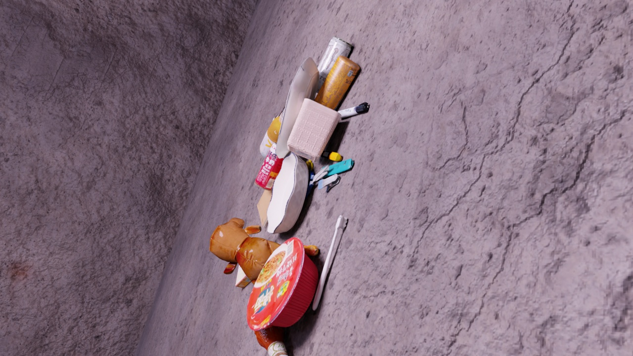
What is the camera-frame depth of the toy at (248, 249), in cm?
110.3
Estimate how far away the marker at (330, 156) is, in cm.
102.0
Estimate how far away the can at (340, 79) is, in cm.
108.6
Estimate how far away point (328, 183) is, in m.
0.946
